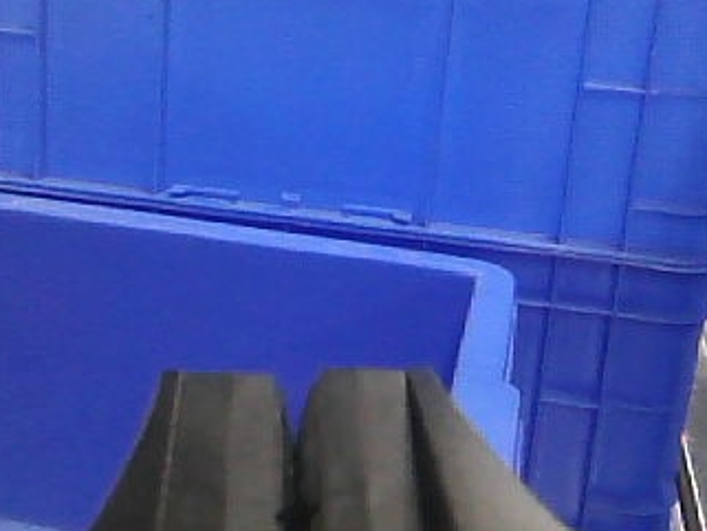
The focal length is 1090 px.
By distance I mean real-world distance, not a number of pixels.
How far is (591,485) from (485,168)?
0.573 ft

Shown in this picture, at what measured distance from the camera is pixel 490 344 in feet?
1.33

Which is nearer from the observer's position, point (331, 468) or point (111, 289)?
point (331, 468)

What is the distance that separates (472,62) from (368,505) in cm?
44.1

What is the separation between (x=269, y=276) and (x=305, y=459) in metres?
0.40

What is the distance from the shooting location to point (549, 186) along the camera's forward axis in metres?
0.53

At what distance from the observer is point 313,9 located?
0.52 meters

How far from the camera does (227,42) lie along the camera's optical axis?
529 mm

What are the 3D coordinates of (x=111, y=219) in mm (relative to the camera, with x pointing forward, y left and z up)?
(503, 113, 21)

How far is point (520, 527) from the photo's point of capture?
8.6cm

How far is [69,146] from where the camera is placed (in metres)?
0.56

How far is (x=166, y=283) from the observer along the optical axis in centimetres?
50.4

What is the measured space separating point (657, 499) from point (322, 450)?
513 mm

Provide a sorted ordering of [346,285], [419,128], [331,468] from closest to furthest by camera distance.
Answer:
1. [331,468]
2. [346,285]
3. [419,128]

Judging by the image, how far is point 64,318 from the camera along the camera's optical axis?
20.37 inches

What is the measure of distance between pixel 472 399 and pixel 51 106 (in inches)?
11.82

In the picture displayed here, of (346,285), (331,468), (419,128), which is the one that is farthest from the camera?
(419,128)

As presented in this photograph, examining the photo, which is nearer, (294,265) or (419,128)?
(294,265)

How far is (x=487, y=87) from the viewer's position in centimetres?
51.6

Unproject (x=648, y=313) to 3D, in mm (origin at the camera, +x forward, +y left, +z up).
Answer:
(542, -142, -23)

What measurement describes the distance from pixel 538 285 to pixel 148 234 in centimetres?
19.1

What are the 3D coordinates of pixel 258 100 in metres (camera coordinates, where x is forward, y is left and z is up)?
(0.537, 0.047, 0.082)

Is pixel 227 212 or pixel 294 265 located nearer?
pixel 294 265
